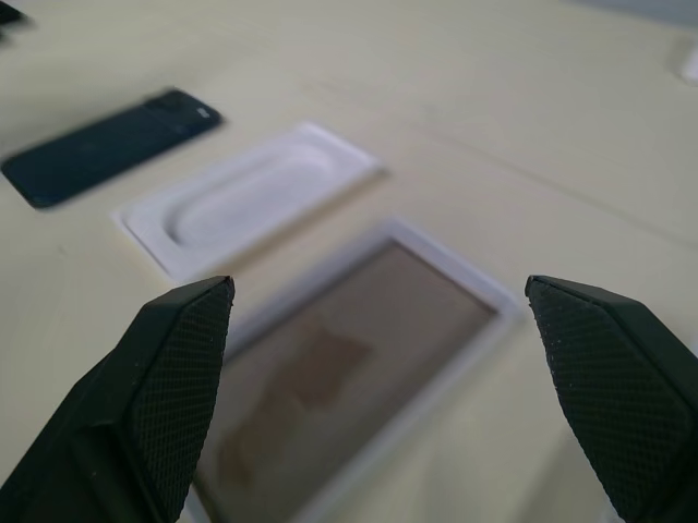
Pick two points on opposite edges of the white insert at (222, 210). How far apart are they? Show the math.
Physical size ≈ 16.5 cm
Endpoints: (144, 249), (352, 146)
Size in the image = √((352 - 144)² + (249 - 146)²) = 232 px
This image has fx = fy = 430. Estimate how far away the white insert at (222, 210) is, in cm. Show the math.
Distance = focal length × physical size / size in the image = 430 × 16.5 / 232 = 30.6 cm
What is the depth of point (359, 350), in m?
0.212
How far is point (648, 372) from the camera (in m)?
0.064
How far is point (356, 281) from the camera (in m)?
0.242
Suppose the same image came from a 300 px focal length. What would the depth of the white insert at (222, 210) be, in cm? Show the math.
Distance = focal length × physical size / size in the image = 300 × 16.5 / 232 = 21.3 cm
